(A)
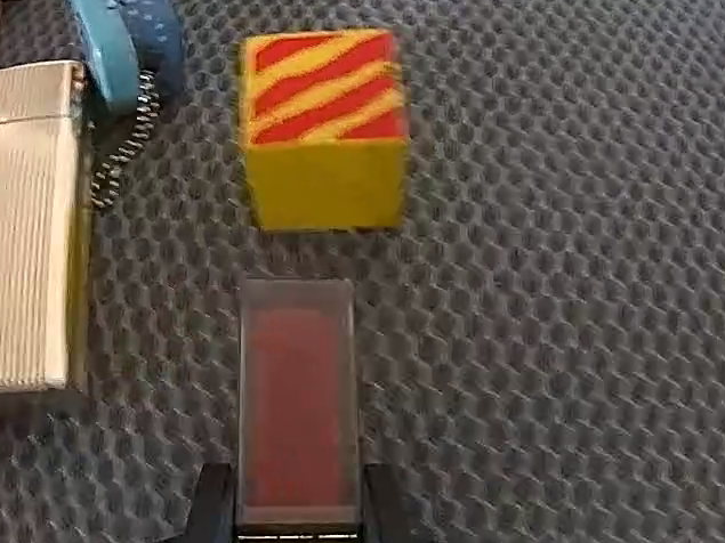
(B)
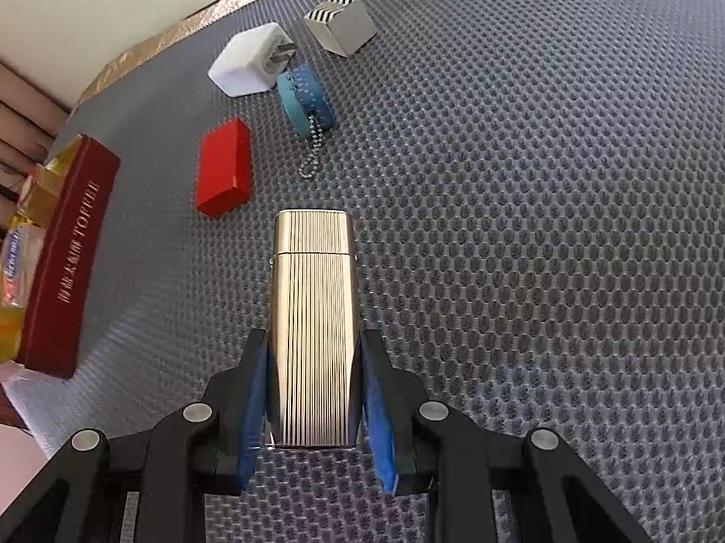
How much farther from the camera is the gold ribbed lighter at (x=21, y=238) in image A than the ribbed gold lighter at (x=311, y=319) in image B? 2.3 centimetres
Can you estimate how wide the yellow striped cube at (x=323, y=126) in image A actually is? roughly 3.1 centimetres
